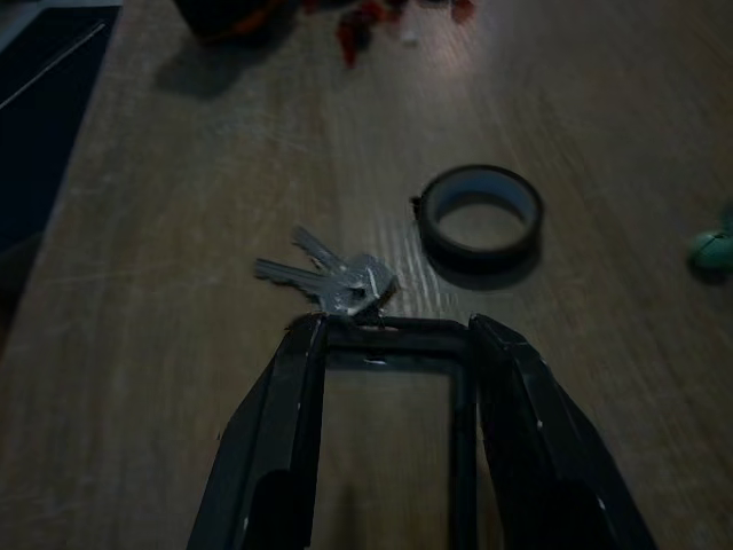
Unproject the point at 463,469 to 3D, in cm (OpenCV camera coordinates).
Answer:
(2.9, 5.5, 13.7)

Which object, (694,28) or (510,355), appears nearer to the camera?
(510,355)

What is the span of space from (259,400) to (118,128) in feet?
0.732

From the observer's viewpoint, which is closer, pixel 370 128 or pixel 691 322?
pixel 691 322

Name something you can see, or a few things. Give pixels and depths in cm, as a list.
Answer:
- keys (333, 279): 17.5 cm

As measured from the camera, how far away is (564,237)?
0.557 ft

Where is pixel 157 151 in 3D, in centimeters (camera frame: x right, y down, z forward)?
(-10.3, -6.4, 22.8)

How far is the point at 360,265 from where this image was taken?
176mm

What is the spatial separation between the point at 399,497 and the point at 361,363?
43 millimetres

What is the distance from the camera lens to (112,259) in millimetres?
197

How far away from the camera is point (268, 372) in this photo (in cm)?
8.2

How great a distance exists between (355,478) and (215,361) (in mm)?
65

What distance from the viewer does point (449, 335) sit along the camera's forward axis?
0.514 ft

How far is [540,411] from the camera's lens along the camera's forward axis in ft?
0.245

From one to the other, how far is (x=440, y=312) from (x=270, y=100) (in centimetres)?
14.8

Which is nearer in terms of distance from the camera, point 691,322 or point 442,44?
point 691,322

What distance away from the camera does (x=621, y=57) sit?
215mm

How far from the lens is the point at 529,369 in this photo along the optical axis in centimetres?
8.2
